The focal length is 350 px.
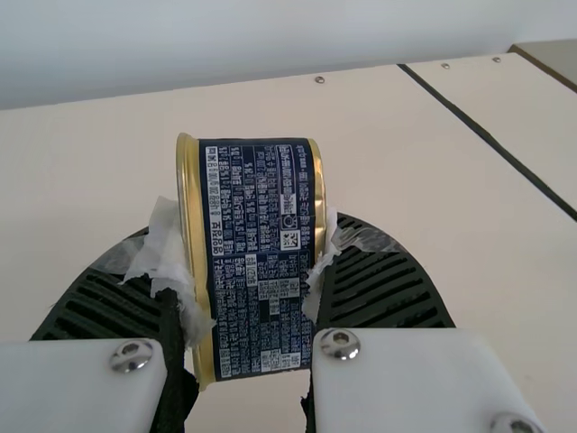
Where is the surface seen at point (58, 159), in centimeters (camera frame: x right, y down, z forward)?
(-20.9, -4.7, 31.7)

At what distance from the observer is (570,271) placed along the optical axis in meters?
0.363

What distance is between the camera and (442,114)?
0.489 metres

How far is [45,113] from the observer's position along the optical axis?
34.5cm

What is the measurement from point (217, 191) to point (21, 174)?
28.6cm

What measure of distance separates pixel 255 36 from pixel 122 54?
0.539ft

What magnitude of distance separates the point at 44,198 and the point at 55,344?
27.6 centimetres

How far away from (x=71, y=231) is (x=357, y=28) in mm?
456

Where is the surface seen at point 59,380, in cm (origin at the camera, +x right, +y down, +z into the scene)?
(-4.0, 3.0, 6.1)

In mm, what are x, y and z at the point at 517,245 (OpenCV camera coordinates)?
(242, 37, 369)

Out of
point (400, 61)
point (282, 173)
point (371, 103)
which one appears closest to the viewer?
point (282, 173)

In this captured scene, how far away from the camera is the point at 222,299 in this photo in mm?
109

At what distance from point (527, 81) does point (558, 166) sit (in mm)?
226

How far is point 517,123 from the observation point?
0.515 meters

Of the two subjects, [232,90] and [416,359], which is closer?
[416,359]

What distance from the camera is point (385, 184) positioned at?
1.261ft

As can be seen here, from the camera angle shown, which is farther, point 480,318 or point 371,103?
point 371,103

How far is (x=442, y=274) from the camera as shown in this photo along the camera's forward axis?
330 mm

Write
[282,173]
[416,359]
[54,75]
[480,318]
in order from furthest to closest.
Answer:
[54,75], [480,318], [282,173], [416,359]

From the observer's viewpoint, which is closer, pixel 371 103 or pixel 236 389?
pixel 236 389

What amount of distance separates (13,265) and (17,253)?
0.010m

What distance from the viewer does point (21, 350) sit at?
66 millimetres

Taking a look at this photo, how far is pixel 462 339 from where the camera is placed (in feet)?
0.226
